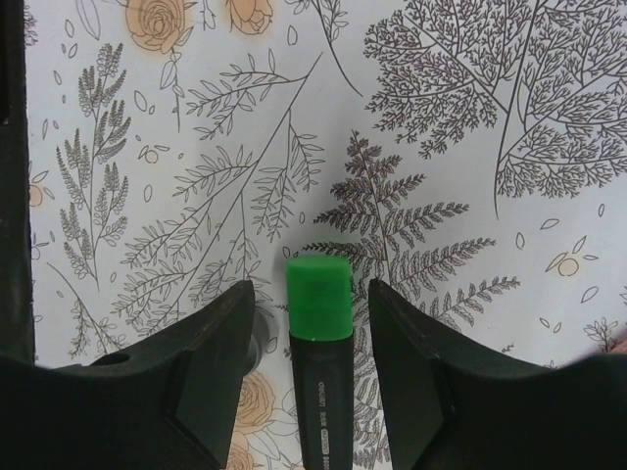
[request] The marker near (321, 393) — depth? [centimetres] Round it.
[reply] Looks like 16 cm.
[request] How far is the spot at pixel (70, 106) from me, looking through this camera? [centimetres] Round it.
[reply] Its depth is about 17 cm.
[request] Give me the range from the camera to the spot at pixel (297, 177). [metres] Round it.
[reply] Roughly 0.16 m.
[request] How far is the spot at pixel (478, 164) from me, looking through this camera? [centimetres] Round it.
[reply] Roughly 15 cm.
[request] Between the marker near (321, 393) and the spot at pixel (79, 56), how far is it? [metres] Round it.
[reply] I get 0.18 m.
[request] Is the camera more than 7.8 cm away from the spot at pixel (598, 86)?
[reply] yes
